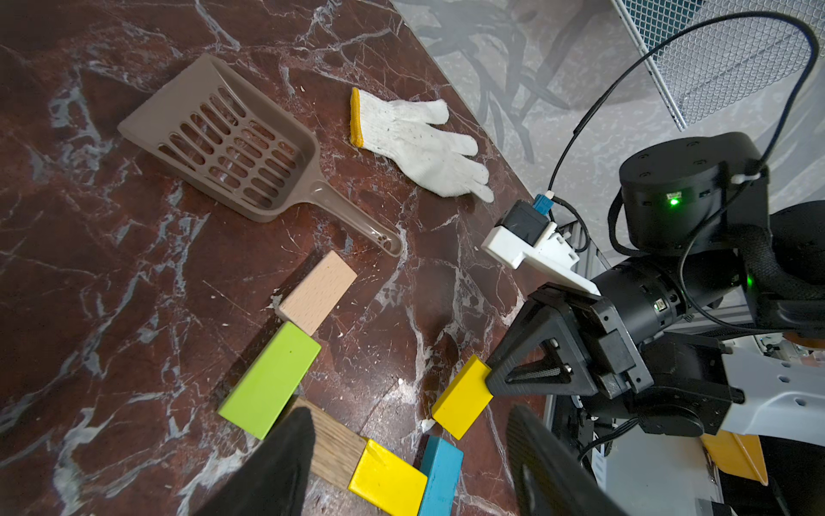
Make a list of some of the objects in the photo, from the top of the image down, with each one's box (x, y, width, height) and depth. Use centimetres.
1. brown plastic litter scoop: [118, 54, 284, 202]; 22.0 cm
2. white work glove: [351, 88, 143, 114]; 33.2 cm
3. blue block: [532, 194, 23, 22]; 24.0 cm
4. wooden block: [276, 251, 81, 84]; 21.1 cm
5. green block: [218, 322, 103, 117]; 17.2 cm
6. wooden block: [290, 397, 77, 94]; 19.1 cm
7. blue block: [419, 436, 45, 80]; 23.3 cm

